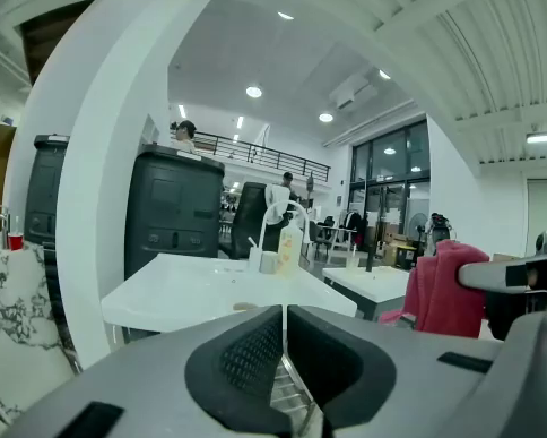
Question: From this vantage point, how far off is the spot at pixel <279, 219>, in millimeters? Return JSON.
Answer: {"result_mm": 1271}

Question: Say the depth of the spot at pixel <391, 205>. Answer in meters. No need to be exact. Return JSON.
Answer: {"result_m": 5.43}

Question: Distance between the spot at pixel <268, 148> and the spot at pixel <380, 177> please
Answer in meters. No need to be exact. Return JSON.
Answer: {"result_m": 4.55}

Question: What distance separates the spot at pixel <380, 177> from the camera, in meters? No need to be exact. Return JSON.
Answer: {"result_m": 5.89}

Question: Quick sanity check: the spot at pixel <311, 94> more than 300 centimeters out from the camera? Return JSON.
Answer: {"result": true}

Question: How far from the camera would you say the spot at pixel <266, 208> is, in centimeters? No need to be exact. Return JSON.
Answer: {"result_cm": 138}

